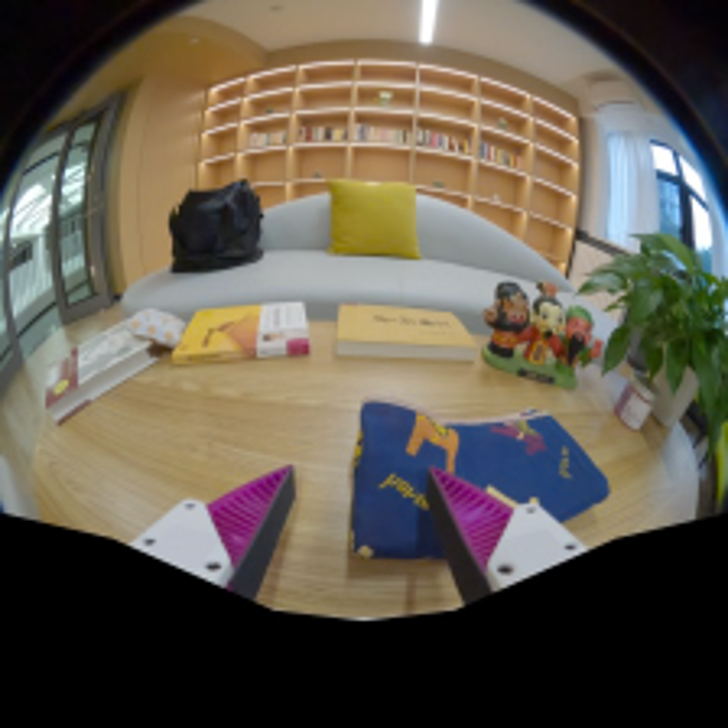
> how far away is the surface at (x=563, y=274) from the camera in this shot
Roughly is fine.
Roughly 95 inches
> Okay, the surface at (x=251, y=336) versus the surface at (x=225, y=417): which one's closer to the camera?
The surface at (x=225, y=417)
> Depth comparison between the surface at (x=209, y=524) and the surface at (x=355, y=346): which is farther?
The surface at (x=355, y=346)
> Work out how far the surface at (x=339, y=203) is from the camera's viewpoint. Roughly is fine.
Roughly 44 inches
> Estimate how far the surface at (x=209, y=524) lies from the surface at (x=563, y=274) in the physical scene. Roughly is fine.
Roughly 133 inches
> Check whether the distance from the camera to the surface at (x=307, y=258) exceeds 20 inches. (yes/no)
Yes
